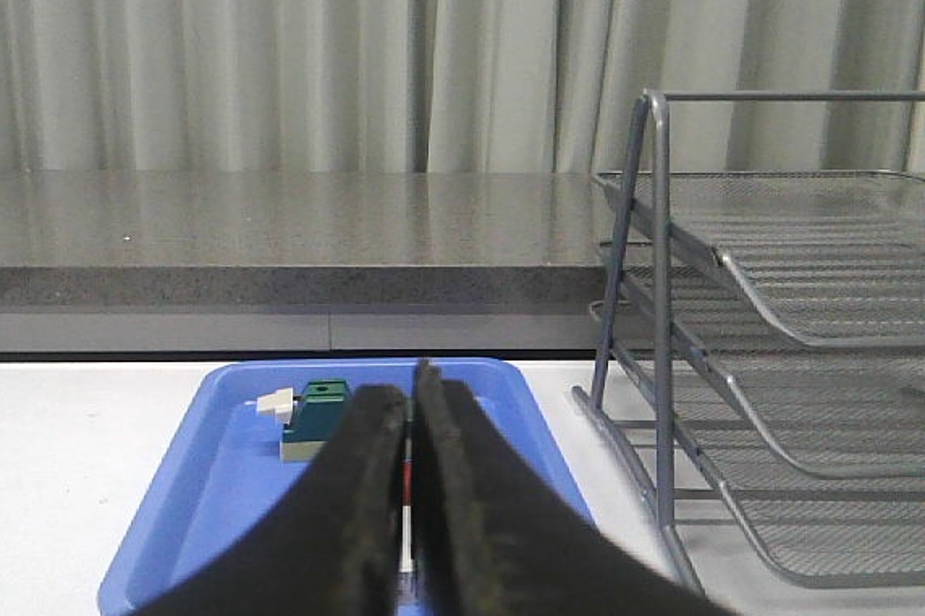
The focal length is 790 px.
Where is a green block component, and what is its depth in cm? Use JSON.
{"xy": [322, 400], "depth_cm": 56.2}
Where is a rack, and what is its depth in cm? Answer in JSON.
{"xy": [819, 241], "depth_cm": 57.8}
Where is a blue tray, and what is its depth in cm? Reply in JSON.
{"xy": [222, 476], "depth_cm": 54.9}
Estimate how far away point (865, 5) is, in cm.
123.7
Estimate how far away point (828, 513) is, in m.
0.498
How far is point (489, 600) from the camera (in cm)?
6.3
